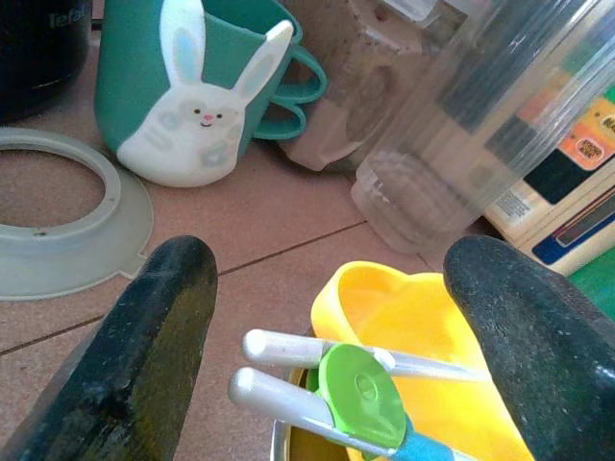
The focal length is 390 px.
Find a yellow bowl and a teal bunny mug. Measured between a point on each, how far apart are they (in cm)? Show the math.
Yellow bowl: pixel (372, 304), depth ≈ 15.8 cm
Teal bunny mug: pixel (190, 74), depth ≈ 15.3 cm
Gap across the image ≈ 11.8 cm
Depth gap = 15.8 - 15.3 = 0.5 cm
Total distance = sqrt(gap across the image^2 + depth gap^2) = sqrt(11.8^2 + 0.5^2) = 11.8 cm
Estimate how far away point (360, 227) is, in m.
0.271
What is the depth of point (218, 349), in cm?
15.9
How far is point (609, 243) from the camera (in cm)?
27.3
